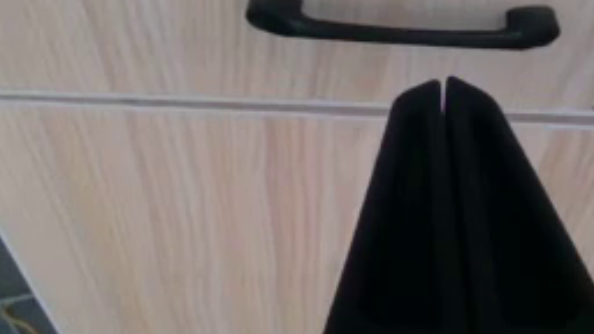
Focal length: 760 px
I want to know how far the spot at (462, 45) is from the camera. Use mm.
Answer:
270
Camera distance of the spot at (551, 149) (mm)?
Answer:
340
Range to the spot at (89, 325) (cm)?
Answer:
52.1
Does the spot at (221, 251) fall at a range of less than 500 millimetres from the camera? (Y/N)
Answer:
Y
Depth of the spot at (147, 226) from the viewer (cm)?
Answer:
41.5
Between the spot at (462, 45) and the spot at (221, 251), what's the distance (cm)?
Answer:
21.0
